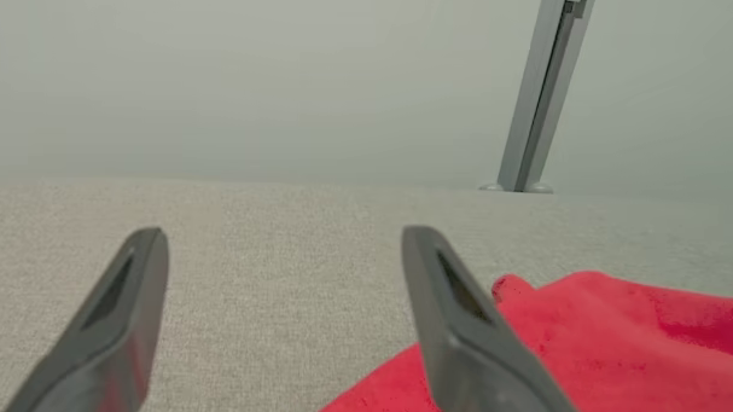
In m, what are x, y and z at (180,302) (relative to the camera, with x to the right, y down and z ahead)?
(-0.108, 0.057, 0.340)

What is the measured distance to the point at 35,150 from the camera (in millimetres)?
720

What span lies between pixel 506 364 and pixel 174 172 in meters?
0.728

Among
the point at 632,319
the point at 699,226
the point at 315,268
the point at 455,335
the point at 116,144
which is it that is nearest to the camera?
the point at 455,335

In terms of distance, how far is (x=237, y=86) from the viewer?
714 millimetres

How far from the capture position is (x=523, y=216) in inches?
19.13

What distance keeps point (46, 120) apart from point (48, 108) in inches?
0.69

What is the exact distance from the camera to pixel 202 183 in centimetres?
49.2

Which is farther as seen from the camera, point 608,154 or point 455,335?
point 608,154

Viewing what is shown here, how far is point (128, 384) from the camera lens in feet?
0.264

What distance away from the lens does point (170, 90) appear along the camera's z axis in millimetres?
704

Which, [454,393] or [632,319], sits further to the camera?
[632,319]

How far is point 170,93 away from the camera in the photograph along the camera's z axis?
2.316 feet

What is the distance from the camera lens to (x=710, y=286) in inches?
16.25

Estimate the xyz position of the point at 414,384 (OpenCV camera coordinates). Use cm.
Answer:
(1.9, 7.2, 25.1)

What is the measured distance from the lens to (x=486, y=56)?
2.425 ft

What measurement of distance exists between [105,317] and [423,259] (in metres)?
0.048

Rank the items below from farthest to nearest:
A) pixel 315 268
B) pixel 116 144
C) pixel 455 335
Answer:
pixel 116 144 → pixel 315 268 → pixel 455 335

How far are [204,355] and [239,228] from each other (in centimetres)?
13.1

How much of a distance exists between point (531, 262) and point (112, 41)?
0.531 metres

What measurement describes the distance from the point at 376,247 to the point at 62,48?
49.1 cm

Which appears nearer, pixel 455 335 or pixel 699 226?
pixel 455 335

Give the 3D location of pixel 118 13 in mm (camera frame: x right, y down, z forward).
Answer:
(-288, -222, 650)
